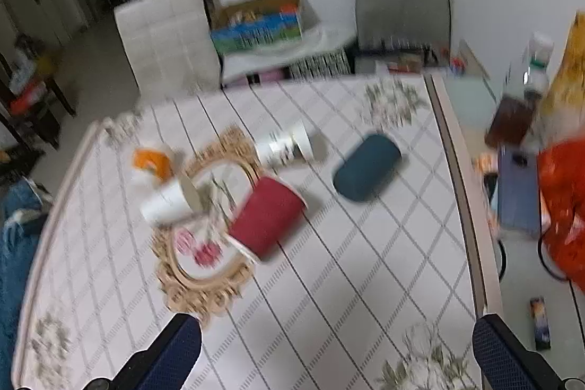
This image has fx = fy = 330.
Prompt: how long is the red ribbed paper cup actually, not in the image
In inches, please.
Response: approx. 4.2 inches

Prompt: Width of the red ribbed paper cup please. In inches, please.
Response: approx. 2.8 inches

Prompt: What's the z-distance of the red ribbed paper cup from the camera? In inches, please.
Response: approx. 16.7 inches

